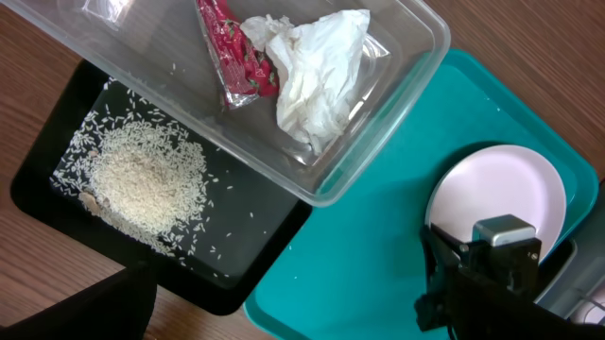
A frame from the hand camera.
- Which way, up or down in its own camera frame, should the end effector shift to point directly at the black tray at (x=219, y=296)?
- down
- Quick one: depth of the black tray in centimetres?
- 38.6 cm
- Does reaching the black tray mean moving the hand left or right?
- left
